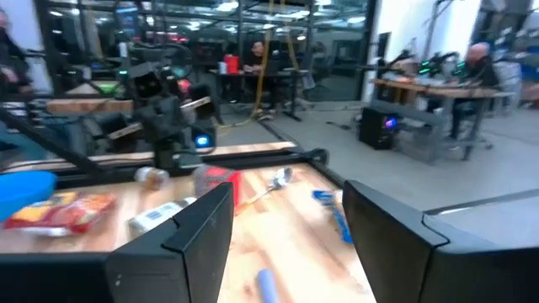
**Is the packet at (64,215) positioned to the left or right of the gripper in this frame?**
left

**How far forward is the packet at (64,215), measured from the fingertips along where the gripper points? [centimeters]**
25.4

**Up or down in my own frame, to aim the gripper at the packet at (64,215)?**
down

